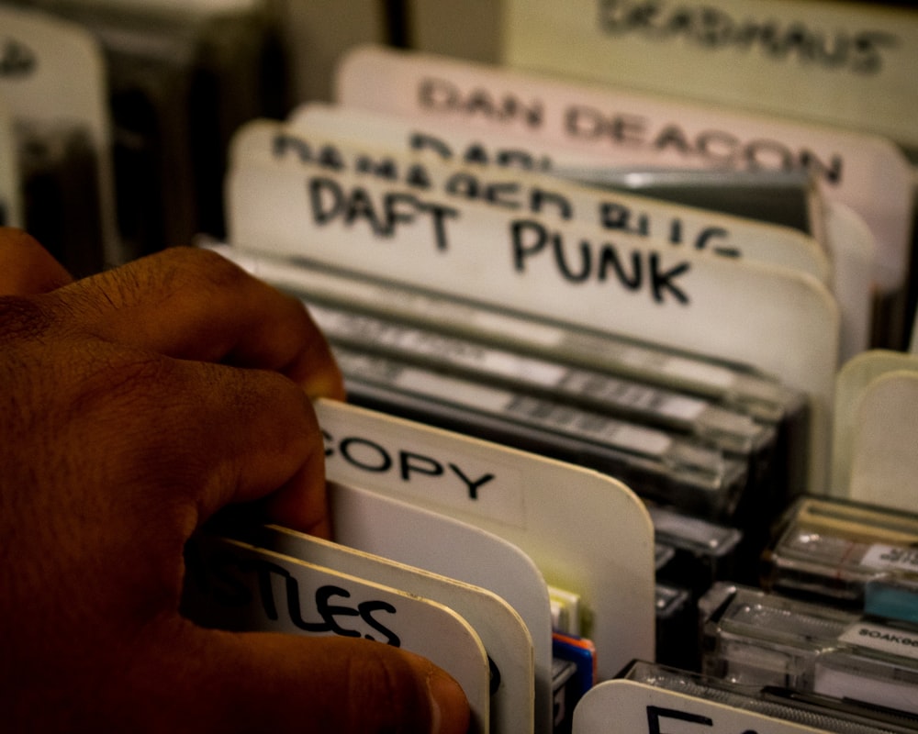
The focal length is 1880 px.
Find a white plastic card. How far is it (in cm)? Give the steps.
Location: (549, 274)
Opposite edges: (228, 187), (834, 348)
Apparent size = sqrt((834 - 228)^2 + (348 - 187)^2) = 627 px
Actual size ≈ 14.3 cm
Distance from the camera = focal length * actual size / apparent size = 1880 * 14.3 / 627 = 42.9 cm
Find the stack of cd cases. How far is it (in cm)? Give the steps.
Location: (560, 390)
Opposite edges: (225, 252), (785, 468)
Apparent size = sqrt((785 - 225)^2 + (468 - 252)^2) = 600 px
Actual size ≈ 13.0 cm
Distance from the camera = focal length * actual size / apparent size = 1880 * 13.0 / 600 = 40.7 cm
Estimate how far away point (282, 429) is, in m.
0.342
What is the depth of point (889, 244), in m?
0.445
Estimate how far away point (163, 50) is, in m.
0.539
